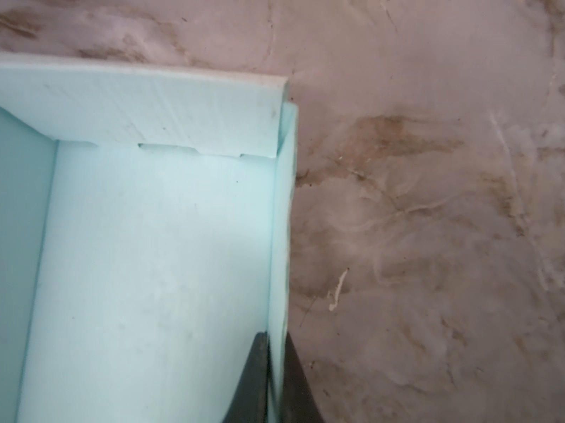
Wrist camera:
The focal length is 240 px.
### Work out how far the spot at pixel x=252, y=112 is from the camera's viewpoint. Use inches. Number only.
3.2

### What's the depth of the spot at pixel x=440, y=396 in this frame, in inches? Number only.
4.4

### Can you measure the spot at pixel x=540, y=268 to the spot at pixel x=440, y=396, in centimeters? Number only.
7.7

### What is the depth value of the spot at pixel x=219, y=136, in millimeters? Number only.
94

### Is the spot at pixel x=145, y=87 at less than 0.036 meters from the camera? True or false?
false

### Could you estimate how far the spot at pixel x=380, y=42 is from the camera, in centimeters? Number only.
12.5

